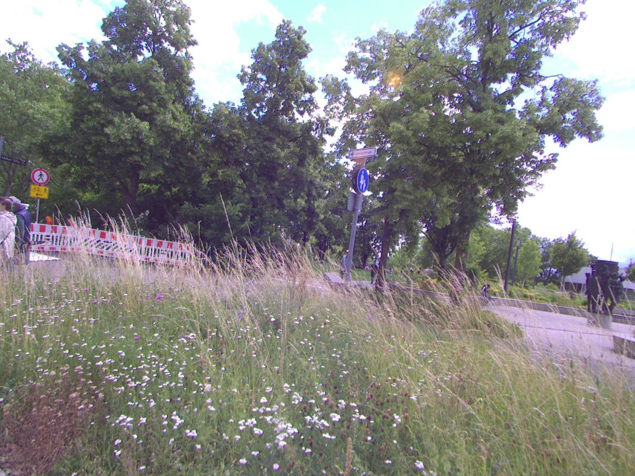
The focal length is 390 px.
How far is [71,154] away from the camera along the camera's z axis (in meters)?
15.5

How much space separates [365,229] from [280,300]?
45347 mm

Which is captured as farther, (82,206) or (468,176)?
(82,206)

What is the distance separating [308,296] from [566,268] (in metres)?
33.8

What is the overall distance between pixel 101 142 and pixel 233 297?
43.0ft

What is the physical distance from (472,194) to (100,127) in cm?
1412

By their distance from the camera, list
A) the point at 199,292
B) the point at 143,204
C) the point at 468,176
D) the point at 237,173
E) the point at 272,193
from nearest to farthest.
the point at 199,292 → the point at 468,176 → the point at 237,173 → the point at 272,193 → the point at 143,204

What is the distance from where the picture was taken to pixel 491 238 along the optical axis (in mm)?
74153

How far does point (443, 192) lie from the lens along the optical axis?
1514 cm

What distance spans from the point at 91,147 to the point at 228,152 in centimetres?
554

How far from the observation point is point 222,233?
16.9m

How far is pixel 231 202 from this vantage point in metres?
16.8

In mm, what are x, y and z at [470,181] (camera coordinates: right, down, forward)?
(4729, -1657, 12326)

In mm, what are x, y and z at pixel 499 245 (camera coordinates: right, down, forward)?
(32790, 1345, 71953)

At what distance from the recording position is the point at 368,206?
48933mm

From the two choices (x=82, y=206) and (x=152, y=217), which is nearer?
(x=82, y=206)

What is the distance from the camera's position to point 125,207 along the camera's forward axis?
18307mm

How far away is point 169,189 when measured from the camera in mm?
19415

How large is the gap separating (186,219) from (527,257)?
38.5 m

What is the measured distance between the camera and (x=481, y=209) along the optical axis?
11.7 m

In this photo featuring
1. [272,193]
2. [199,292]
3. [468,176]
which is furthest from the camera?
[272,193]

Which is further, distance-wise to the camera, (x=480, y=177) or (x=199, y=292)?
(x=480, y=177)

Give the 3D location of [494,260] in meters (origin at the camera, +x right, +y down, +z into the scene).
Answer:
(31.58, 3.85, 71.14)
